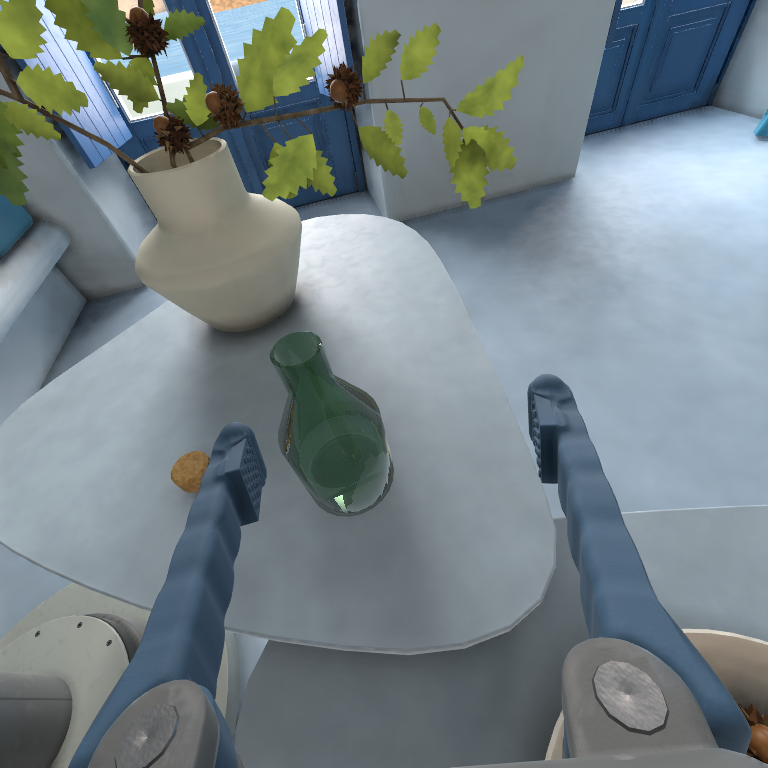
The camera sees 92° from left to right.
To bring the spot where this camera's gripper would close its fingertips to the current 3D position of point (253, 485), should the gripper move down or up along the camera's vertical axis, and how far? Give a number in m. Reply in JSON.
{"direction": "down", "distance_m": 0.021}

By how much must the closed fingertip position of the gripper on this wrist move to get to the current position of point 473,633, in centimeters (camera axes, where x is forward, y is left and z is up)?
(11.5, -6.7, -17.4)

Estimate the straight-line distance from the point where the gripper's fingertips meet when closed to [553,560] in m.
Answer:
0.237

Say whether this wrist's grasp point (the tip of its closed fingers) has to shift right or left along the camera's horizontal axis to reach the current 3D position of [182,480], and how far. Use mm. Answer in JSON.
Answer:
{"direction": "left", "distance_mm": 207}

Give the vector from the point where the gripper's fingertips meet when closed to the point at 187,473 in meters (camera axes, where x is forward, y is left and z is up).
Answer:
(0.204, 0.204, -0.071)

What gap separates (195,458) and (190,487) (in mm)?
30

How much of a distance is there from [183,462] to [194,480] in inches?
1.08

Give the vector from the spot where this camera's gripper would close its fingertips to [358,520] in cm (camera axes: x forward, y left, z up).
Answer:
(18.6, 2.8, -11.2)

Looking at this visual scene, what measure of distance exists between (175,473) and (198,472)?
0.025m

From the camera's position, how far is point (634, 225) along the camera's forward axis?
4.709 feet

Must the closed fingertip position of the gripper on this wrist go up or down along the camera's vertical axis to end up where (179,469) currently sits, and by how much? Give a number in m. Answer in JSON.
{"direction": "down", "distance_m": 0.068}

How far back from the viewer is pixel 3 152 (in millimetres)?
394

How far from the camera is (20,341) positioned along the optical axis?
1.264 metres

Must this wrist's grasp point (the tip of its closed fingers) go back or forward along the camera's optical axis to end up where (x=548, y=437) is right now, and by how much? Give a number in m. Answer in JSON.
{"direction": "back", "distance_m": 0.044}

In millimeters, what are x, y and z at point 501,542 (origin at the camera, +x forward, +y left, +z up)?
(331, -105, -141)

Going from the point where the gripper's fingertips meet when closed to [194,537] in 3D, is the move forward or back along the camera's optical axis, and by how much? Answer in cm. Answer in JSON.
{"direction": "back", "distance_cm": 6.6}

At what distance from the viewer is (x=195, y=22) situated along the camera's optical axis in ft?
1.337

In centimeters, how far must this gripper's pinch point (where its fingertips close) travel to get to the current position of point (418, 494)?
21.7

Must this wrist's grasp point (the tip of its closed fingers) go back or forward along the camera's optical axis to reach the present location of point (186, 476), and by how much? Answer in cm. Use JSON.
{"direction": "forward", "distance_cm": 20.2}

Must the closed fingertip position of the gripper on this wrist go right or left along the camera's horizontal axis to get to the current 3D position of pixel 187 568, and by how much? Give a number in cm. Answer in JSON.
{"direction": "left", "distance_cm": 5.6}
